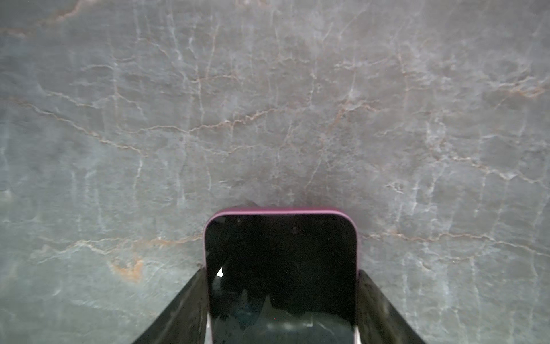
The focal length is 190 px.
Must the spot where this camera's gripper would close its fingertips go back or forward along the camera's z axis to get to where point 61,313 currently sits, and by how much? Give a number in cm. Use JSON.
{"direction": "forward", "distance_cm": 1.8}

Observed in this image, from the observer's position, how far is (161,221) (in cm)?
10.6

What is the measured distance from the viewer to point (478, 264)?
0.328 feet

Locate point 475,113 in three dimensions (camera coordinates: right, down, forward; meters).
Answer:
(0.097, -0.026, 0.096)

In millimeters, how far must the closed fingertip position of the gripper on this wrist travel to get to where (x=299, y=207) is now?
35

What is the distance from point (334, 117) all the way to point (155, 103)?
0.095 meters

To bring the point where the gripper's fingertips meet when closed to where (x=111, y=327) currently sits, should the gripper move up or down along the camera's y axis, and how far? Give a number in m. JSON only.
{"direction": "down", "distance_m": 0.034}

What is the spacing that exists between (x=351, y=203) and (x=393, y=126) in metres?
0.042

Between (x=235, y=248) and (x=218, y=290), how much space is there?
0.060 feet

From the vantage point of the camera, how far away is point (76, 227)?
0.108 metres

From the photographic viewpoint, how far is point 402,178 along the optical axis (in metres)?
0.099

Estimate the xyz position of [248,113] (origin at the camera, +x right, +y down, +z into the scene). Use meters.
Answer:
(-0.017, -0.028, 0.100)

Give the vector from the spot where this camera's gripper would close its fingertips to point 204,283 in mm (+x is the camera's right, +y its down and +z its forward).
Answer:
(-32, -5, -12)

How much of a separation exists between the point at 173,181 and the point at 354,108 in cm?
10.2

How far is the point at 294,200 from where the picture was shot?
10.2 centimetres

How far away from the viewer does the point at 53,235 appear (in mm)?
109

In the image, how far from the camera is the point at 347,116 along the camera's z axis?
0.322 feet

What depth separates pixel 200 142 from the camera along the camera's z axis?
102 mm

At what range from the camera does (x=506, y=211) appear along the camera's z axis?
9.8cm

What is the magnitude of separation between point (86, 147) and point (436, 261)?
0.197 meters

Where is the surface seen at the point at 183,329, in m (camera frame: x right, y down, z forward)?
(-0.032, 0.049, 0.063)

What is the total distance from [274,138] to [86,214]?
113 millimetres
